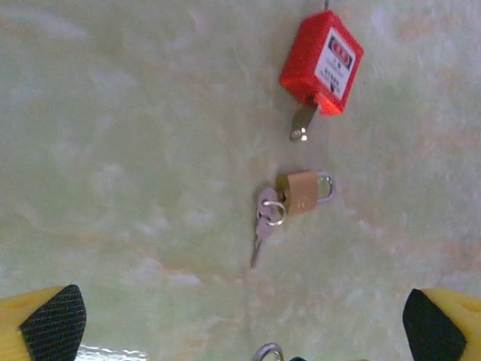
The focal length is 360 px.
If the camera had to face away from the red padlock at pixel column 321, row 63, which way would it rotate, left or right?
Left
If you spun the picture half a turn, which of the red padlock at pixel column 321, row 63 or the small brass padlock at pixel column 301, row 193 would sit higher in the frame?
The small brass padlock
